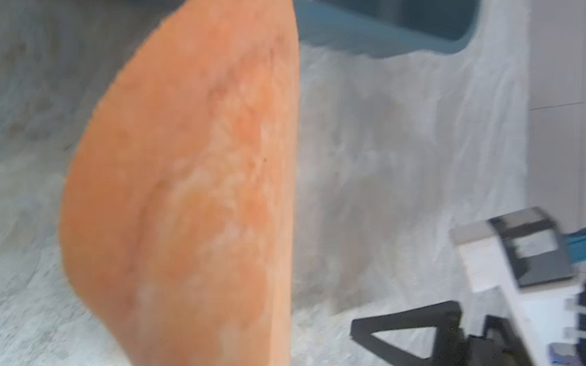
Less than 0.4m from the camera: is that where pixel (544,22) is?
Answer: No.
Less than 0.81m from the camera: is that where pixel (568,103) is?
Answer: Yes.
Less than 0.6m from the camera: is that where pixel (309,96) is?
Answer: Yes.
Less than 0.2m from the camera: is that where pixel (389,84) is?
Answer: No.
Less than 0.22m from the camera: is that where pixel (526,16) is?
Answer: No.
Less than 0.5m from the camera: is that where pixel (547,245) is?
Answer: Yes.
